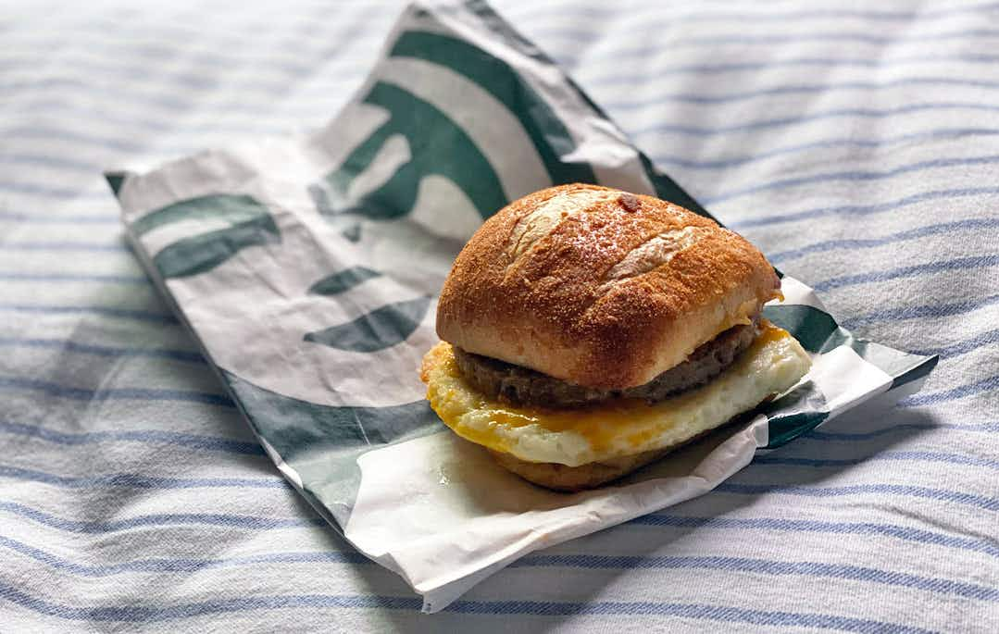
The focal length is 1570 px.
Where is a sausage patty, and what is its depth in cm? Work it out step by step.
Location: (577, 396)
Edge pixels: (468, 381), (750, 342)
Span in the image = sqrt((750 - 468)**2 + (381 - 342)**2) = 285 px
Real span ~ 8.1 cm
Distance from the camera = focal length * real span / span in the image = 1570 * 8.1 / 285 = 44.6 cm
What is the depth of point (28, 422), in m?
0.533
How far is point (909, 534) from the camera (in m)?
0.419
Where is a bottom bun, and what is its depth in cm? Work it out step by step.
Location: (601, 468)
Edge pixels: (505, 468), (772, 398)
Span in the image = sqrt((772 - 505)**2 + (468 - 398)**2) = 276 px
Real span ~ 7.8 cm
Distance from the camera = focal length * real span / span in the image = 1570 * 7.8 / 276 = 44.4 cm
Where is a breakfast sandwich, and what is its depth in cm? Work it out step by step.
Location: (604, 334)
Edge pixels: (424, 358), (778, 295)
Span in the image = sqrt((778 - 424)**2 + (358 - 295)**2) = 360 px
Real span ~ 10.3 cm
Distance from the camera = focal length * real span / span in the image = 1570 * 10.3 / 360 = 44.9 cm
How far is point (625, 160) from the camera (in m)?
0.548
